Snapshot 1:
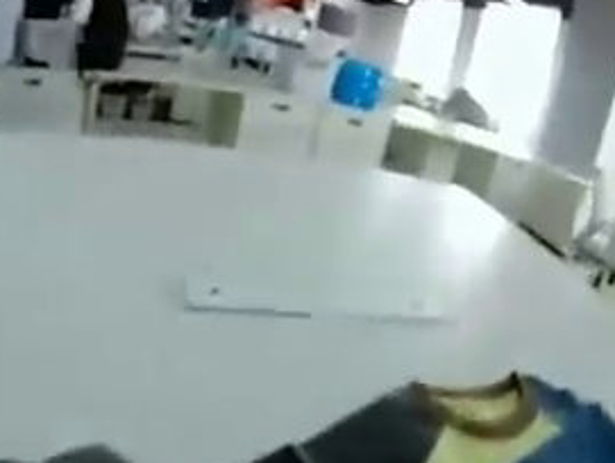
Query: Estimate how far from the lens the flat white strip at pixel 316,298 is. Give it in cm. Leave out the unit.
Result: 48.6
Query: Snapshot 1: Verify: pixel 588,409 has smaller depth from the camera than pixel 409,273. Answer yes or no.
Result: Yes.
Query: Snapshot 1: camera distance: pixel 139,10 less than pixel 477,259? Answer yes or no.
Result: No.
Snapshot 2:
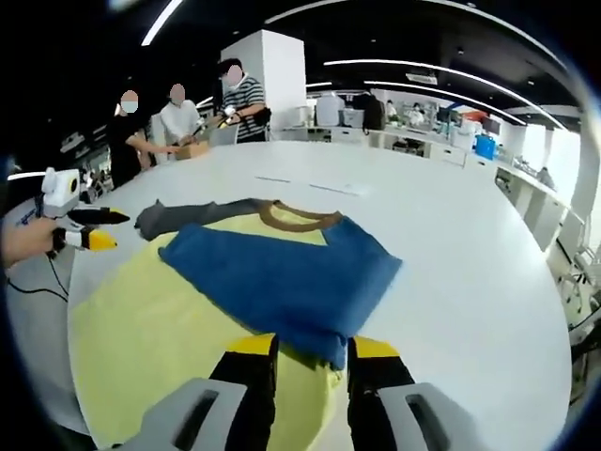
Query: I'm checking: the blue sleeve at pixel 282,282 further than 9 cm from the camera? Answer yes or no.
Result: Yes.
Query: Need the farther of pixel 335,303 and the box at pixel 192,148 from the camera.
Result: box at pixel 192,148
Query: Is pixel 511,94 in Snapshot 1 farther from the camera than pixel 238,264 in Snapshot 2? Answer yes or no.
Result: Yes.
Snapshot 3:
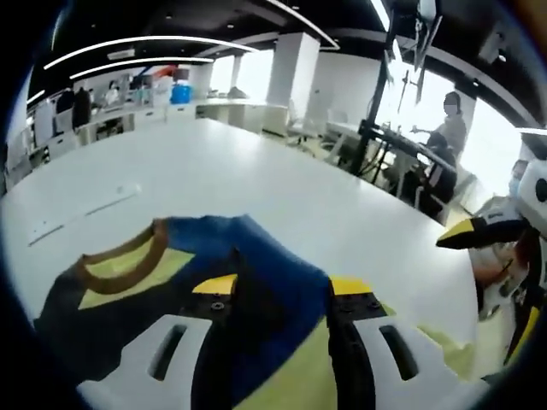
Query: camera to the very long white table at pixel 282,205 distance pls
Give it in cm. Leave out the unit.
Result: 27.8
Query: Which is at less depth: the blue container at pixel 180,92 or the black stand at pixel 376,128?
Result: black stand
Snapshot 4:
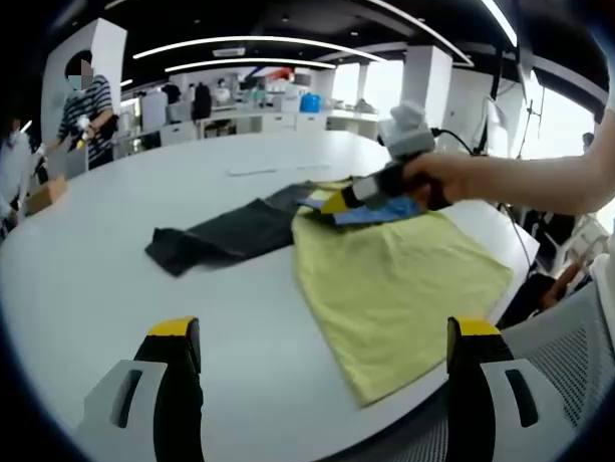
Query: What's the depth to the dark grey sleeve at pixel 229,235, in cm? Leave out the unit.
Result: 31.8
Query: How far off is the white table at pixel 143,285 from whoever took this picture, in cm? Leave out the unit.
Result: 22.0
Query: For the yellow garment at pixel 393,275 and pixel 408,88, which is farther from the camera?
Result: pixel 408,88
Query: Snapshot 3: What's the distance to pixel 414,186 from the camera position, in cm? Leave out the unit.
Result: 133.7
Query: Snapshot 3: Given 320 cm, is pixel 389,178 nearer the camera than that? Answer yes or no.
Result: Yes.
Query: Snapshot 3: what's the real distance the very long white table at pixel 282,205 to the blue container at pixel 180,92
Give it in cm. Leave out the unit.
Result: 229.5
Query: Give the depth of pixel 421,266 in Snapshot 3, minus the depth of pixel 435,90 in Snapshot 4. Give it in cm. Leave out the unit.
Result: -265.2
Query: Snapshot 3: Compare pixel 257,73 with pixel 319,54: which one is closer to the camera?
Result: pixel 319,54
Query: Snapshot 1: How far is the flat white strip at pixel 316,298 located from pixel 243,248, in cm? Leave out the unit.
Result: 11.8
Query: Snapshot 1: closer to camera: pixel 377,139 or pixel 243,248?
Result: pixel 243,248
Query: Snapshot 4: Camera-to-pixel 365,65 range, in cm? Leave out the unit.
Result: 434.7
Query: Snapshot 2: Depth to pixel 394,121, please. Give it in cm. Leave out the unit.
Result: 380.6
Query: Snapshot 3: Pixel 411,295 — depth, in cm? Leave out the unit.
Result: 15.9
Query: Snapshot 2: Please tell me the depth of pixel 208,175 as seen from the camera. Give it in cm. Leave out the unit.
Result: 58.3
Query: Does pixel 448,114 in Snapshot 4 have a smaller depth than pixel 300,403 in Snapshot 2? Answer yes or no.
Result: No.
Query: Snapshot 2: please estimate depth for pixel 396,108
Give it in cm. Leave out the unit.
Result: 403.2
